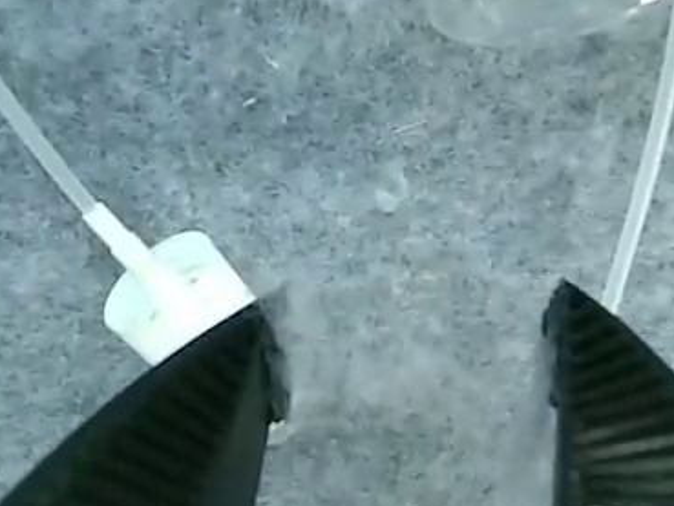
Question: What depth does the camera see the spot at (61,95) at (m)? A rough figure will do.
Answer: 0.14

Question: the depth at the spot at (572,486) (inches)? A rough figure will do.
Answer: 3

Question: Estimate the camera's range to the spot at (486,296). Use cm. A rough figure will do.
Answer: 16

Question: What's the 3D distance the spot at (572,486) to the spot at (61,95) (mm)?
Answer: 100

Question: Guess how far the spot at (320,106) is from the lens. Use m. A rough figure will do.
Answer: 0.14

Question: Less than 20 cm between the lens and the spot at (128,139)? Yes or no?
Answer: Yes

